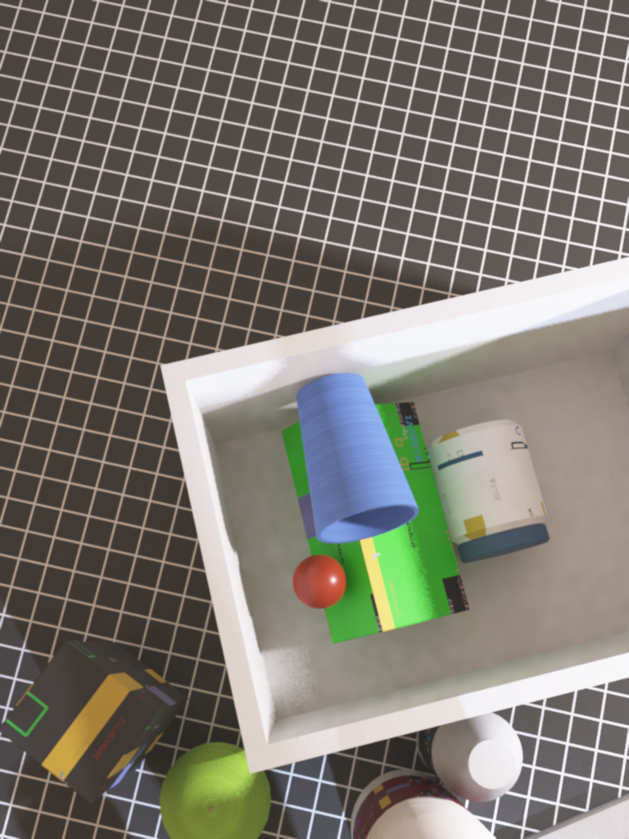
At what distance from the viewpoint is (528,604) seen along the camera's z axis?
2.826ft

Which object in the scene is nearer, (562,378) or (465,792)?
(465,792)

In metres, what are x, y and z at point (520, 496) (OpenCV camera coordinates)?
(0.159, 0.059, 0.804)

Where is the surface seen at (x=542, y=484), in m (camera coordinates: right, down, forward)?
(0.193, 0.055, 0.883)

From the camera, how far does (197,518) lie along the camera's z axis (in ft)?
2.156

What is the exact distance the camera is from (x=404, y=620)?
76.9 centimetres

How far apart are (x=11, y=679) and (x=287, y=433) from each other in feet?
0.992

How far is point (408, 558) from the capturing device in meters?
0.791

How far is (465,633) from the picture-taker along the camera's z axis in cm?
85.6

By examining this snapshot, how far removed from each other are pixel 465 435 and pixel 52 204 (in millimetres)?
427

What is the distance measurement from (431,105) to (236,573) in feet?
1.584

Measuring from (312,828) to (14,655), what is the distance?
278 millimetres

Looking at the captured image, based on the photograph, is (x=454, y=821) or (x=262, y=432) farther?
(x=262, y=432)

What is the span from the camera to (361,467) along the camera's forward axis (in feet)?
2.320

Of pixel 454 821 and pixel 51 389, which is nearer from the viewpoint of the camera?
pixel 454 821

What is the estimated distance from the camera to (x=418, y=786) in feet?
2.395

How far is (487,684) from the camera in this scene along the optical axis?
669 mm

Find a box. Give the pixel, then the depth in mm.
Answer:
(92, 715), 666 mm

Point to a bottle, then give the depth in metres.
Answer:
[472, 756], 0.667 metres
